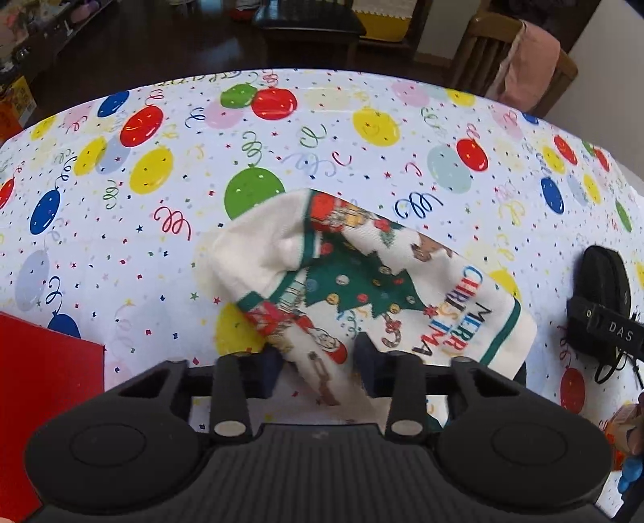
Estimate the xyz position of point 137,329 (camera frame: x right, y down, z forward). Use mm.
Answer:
(-116, 39, 166)

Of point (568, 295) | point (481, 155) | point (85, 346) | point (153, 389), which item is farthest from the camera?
point (481, 155)

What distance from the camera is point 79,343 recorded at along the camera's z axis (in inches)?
5.13

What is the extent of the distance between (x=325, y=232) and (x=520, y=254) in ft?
0.580

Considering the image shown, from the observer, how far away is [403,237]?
0.149m

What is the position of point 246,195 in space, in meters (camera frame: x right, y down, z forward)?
(-0.051, -0.052, 0.206)

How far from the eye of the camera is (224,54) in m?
1.385

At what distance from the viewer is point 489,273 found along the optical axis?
20.3 centimetres

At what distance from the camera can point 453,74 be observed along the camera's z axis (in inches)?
23.99

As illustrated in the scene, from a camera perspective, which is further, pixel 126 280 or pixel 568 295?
pixel 568 295

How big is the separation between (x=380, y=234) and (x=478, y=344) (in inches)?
3.21

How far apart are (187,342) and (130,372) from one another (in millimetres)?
46

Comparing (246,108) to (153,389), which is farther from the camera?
(246,108)

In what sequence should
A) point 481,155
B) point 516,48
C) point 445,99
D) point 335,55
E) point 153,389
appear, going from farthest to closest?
point 335,55
point 516,48
point 445,99
point 481,155
point 153,389

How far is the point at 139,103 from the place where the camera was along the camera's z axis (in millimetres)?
234

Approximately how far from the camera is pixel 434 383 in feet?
0.303

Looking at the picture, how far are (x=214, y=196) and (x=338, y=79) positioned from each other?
0.179 m

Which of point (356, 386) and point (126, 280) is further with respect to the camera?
point (126, 280)

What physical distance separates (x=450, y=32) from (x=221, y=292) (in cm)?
201.7

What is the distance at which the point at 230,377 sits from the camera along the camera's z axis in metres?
0.084

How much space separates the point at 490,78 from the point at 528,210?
702mm

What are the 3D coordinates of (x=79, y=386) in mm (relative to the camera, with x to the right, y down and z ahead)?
(-137, 67, 122)

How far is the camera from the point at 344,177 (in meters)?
0.219
